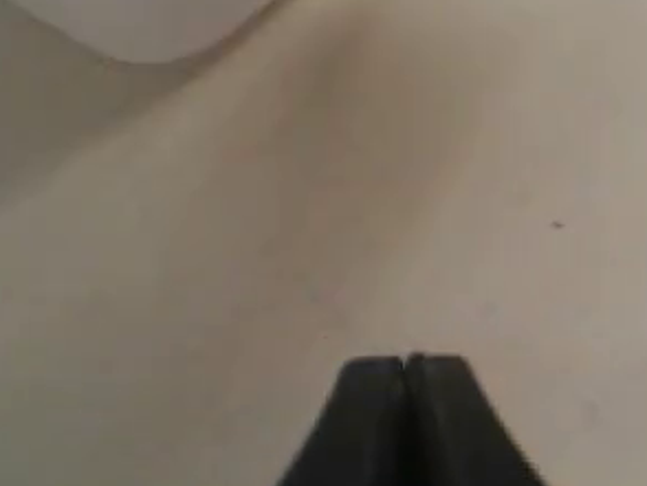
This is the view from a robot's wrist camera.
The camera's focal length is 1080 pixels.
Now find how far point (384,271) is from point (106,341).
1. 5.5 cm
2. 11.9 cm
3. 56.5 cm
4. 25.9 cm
1
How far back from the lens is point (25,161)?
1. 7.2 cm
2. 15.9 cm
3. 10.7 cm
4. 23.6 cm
4
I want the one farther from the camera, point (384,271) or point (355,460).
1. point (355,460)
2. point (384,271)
2
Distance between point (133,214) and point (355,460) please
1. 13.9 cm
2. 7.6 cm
1
